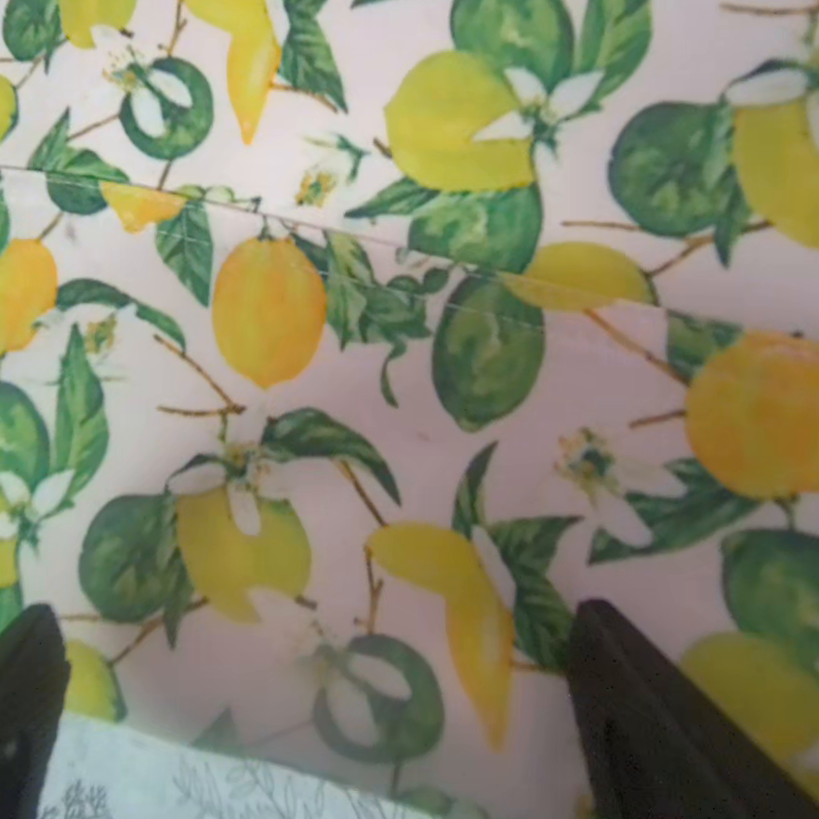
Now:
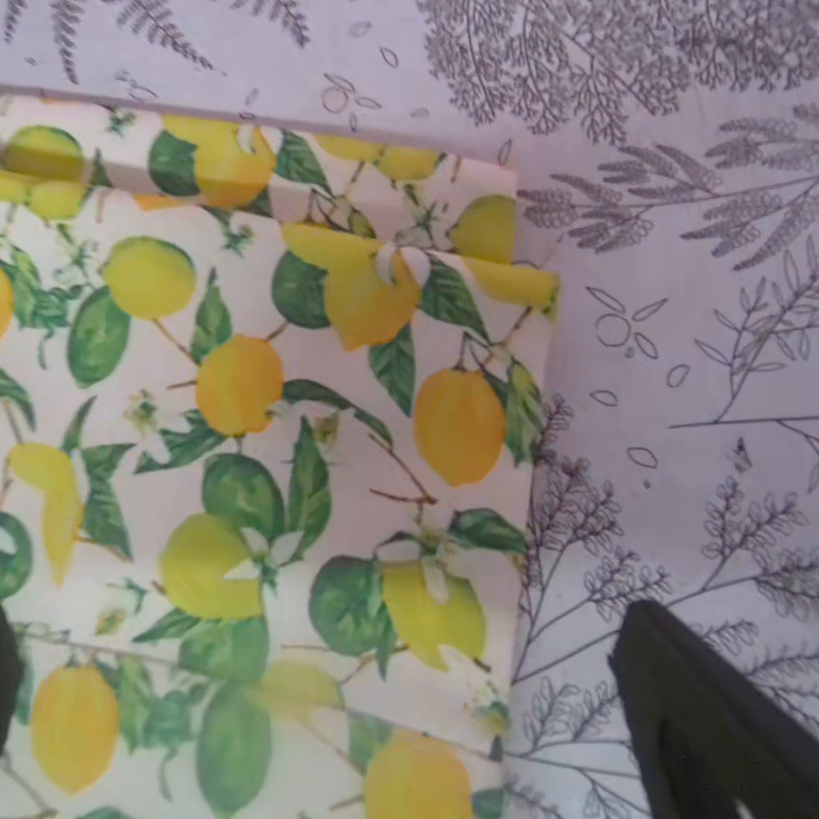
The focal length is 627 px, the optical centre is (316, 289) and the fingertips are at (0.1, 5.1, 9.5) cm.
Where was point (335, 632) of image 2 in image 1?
[646, 207]
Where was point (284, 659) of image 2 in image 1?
[565, 240]
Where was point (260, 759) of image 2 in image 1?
[526, 362]
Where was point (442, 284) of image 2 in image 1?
out of view
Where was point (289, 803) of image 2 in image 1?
[567, 416]
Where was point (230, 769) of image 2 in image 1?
[480, 373]
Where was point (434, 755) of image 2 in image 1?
[811, 361]
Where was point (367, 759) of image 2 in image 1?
[695, 365]
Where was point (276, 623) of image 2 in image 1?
[555, 194]
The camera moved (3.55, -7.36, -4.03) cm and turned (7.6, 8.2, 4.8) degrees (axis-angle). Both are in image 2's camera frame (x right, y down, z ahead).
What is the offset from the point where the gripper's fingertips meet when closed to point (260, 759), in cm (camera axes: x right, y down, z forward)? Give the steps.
Match in image 1: (526, 362)
Lens distortion: small, but non-square pixels can throw off triangulation
Depth by eye ≈ 14.1 cm
Right of the camera ≈ -1.3 cm
Down from the camera ≈ 9.9 cm
From the fingertips = (right, down, depth) − fingertips = (-1.3, 9.9, 14.1) − (0.1, 5.1, 9.5) = (-1.4, 4.8, 4.6) cm
Between the fingers? no
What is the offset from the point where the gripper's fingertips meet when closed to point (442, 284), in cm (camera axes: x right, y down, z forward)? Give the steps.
Match in image 1: out of view, so can't triangulate
Depth by eye ≈ 15.3 cm
Right of the camera = (x − centre x) × depth / focal length = (442 − 316) × 15.3 / 627 = 3.1 cm
Down from the camera = (y − centre y) × depth / focal length = (284 − 289) × 15.3 / 627 = -0.1 cm
From the fingertips = (right, down, depth) − fingertips = (3.1, -0.1, 15.3) − (0.1, 5.1, 9.5) = (3.0, -5.2, 5.8) cm
Between the fingers? no
